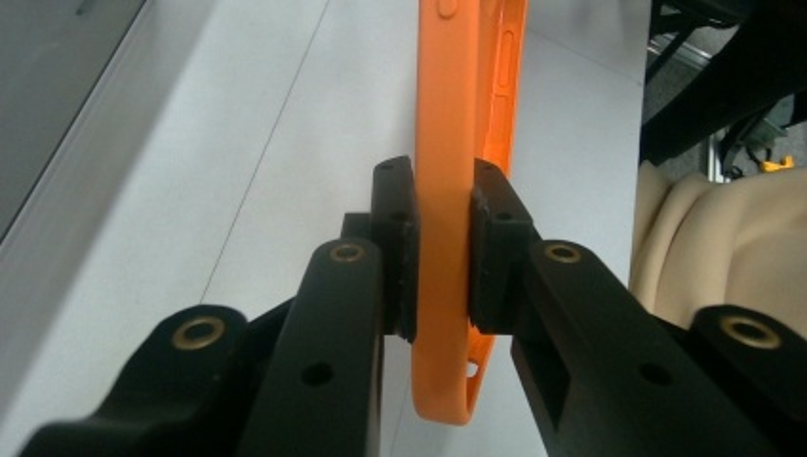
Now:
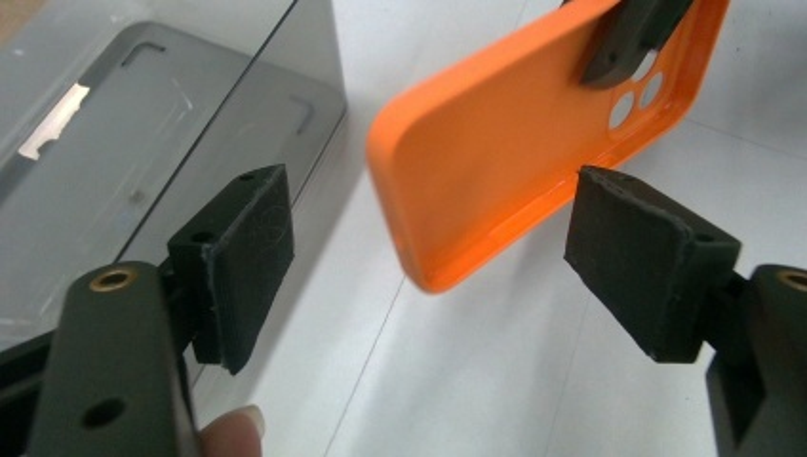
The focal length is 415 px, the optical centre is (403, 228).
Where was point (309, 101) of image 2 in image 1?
out of view
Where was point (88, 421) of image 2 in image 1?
on the gripper
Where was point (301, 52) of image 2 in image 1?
out of view
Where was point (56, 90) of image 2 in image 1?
out of view
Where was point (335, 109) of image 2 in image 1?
out of view
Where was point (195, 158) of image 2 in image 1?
out of view
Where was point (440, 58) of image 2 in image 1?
out of view
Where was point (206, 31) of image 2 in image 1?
out of view
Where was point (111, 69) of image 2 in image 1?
out of view
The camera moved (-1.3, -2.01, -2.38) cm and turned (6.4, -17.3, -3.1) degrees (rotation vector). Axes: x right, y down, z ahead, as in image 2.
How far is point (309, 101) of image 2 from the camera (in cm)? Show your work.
In image 1: out of view, so can't triangulate
Depth by eye: about 20.0 cm
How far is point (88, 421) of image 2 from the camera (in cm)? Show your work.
In image 1: it moves with the camera, so can't triangulate
Depth by eye: about 4.8 cm
